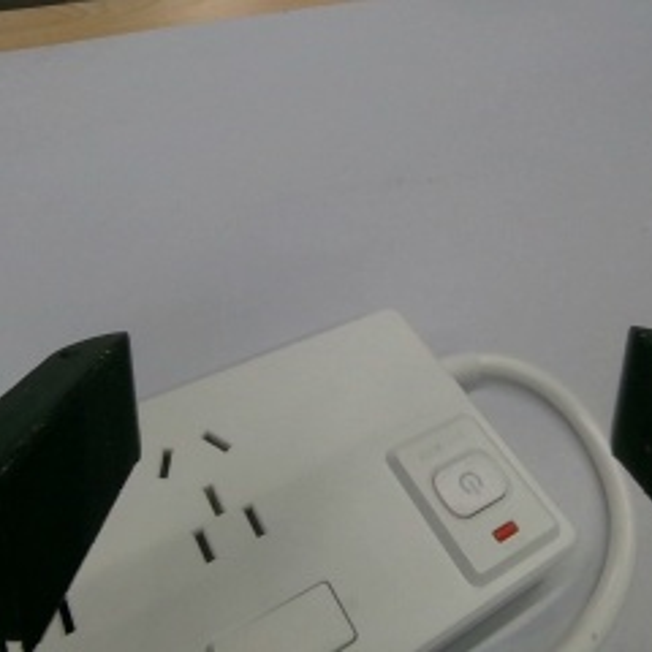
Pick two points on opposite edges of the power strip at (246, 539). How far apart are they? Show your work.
True span ≈ 11.0 cm
Endpoints: (73, 605), (500, 445)
Apparent span = √((500 − 73)² + (605 − 445)²) = 456 px
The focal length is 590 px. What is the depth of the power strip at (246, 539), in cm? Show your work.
Depth = focal length × true span / apparent span = 590 × 11.0 / 456 = 14.2 cm
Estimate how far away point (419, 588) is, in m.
0.134
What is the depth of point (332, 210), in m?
0.252
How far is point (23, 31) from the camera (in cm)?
34.7
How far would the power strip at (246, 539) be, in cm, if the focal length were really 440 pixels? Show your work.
Depth = focal length × true span / apparent span = 440 × 11.0 / 456 = 10.6 cm
